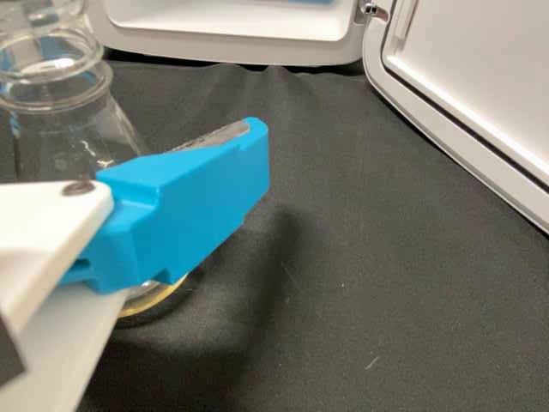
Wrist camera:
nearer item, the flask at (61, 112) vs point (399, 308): flask at (61, 112)
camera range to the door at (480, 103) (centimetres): 24.4
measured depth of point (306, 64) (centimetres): 35.3
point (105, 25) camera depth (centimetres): 33.6
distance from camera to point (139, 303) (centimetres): 18.0
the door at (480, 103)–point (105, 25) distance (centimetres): 31.1
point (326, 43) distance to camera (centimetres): 33.9
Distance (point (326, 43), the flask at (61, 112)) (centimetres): 27.5
